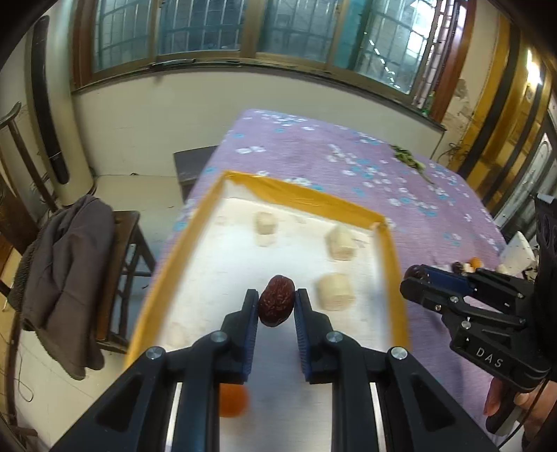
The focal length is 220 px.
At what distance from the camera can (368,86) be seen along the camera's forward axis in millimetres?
1055

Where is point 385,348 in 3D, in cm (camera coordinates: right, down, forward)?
(11.5, 12.9, 18.1)

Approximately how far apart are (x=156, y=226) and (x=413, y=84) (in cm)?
190.4

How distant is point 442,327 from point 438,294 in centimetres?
17.0

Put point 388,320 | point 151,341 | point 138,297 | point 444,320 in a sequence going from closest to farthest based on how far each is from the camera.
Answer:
1. point 444,320
2. point 151,341
3. point 388,320
4. point 138,297

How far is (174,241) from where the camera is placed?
231 mm

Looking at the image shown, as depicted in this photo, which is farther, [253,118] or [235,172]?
[253,118]

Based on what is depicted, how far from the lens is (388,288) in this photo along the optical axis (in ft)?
0.73

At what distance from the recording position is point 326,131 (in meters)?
0.55

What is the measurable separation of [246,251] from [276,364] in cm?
12.4

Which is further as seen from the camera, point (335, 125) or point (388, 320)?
point (335, 125)

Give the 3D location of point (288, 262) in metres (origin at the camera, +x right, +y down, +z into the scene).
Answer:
(0.011, 0.040, 0.237)

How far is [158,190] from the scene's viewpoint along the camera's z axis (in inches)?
54.28

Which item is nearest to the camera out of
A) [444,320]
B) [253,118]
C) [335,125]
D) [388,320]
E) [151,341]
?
[444,320]

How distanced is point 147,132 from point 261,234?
1443 mm

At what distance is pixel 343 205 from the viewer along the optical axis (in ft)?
0.90

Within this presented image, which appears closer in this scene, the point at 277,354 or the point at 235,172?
the point at 277,354

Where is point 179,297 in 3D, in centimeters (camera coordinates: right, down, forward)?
(-9.3, 6.7, 17.9)

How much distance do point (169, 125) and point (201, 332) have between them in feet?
4.65

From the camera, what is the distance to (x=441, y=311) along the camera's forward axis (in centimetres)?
10.7

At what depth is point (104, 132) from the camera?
3.638 feet

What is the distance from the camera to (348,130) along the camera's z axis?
0.61 meters

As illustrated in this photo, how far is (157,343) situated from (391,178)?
20.52 inches
